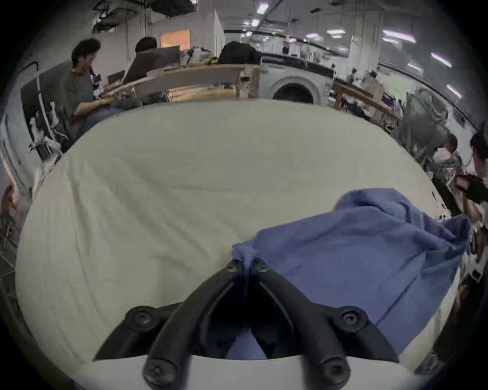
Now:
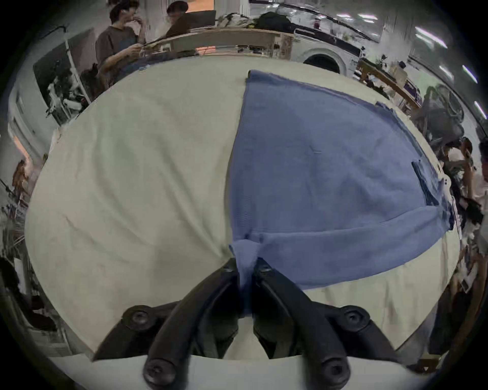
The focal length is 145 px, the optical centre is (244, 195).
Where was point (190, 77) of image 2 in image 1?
[119, 162]
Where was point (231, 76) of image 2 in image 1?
[158, 161]
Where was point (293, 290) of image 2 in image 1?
on the gripper
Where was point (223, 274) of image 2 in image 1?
on the gripper
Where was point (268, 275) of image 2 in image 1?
on the gripper
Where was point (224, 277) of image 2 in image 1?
on the gripper
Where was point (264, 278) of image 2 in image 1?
on the gripper
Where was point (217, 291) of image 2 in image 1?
on the gripper
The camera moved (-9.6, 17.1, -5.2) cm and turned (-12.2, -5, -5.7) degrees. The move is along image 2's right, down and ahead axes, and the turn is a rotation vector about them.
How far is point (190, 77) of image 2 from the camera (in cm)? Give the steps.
Same point in image 1: (119, 162)
Lens distortion: too large to triangulate
Depth by eye ≈ 28.5 cm
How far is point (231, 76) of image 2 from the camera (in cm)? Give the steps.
Same point in image 1: (158, 161)
Lens distortion: too large to triangulate
Depth by eye ≈ 27.9 cm
